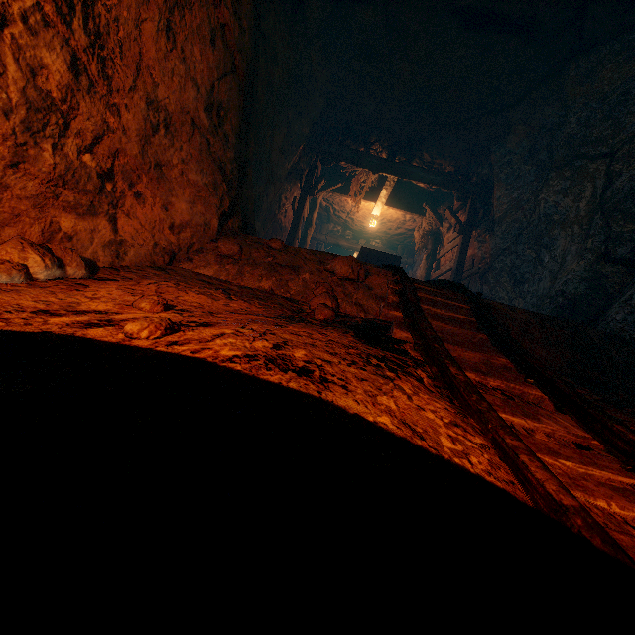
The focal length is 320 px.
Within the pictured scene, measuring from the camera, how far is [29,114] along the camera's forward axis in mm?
1726

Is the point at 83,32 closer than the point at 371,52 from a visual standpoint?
Yes

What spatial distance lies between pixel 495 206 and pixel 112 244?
7665 mm

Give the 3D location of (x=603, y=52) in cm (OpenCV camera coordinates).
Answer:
(435, -403, 482)

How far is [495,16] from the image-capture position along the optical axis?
15.8 ft

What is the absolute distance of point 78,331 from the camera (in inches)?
48.8

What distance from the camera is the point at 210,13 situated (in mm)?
2670

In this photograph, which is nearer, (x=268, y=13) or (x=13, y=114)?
(x=13, y=114)

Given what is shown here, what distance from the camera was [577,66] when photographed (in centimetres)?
508

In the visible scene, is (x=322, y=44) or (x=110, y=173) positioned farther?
(x=322, y=44)

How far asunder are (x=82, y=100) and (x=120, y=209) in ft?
2.25

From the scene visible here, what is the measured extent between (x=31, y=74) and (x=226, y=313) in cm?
161

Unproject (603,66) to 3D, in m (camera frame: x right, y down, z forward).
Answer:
(4.35, -3.80, 4.82)

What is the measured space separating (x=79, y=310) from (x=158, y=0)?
89.9 inches

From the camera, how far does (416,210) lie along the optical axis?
10.4 meters

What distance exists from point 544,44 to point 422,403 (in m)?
6.85

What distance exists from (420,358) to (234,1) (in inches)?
141

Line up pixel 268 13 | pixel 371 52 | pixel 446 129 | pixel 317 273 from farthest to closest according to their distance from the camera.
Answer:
1. pixel 446 129
2. pixel 371 52
3. pixel 268 13
4. pixel 317 273

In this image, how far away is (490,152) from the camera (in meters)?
7.27

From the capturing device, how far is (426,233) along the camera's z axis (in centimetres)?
1058

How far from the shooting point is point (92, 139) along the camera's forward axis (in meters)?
2.08

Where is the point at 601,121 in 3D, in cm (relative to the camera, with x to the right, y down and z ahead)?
(425, -293, 475)

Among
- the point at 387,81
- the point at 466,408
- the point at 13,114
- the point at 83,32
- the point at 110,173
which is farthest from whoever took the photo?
the point at 387,81
